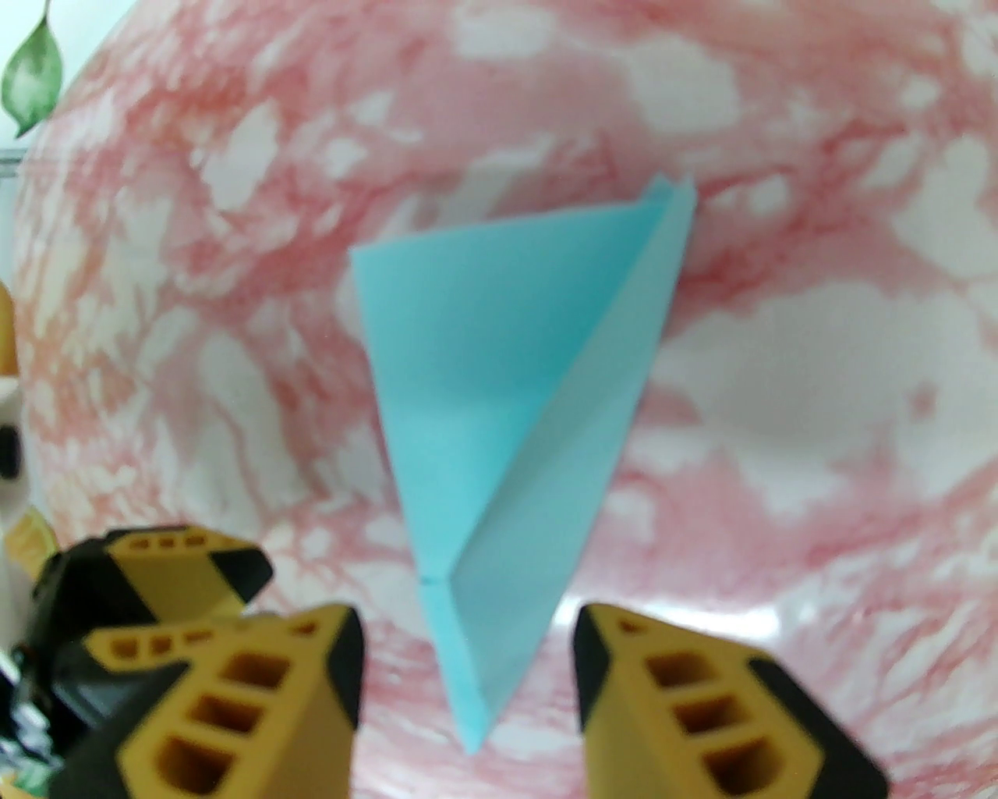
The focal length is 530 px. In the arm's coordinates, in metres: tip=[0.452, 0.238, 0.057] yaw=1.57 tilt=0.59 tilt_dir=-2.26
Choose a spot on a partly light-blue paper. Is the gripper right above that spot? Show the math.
Partly light-blue paper: pixel (514, 337)
Where the gripper would land: (568, 540)
Gap right in the image: about -0.016 m
Gap up in the image: about 0.055 m
Image right, in the arm's axes = (cos(yaw), sin(yaw)) = (cos(1.57), sin(1.57)) = (0.001, 1.000)
Image up, in the arm's axes = (-sin(yaw), cos(yaw)) = (-1.000, 0.001)
Move = gap right * image right + gap up * image up = -0.016 * (0.001, 1.000) + 0.055 * (-1.000, 0.001) = (-0.055, -0.016) m
New position = tip + move = (0.452, 0.238) + (-0.055, -0.016) = (0.397, 0.222) m
Distance to move = sqrt((-0.055)^2 + (-0.016)^2) = 0.057 m
Lined up (within 0.02 m)? 0.057 >= 0.02, so no
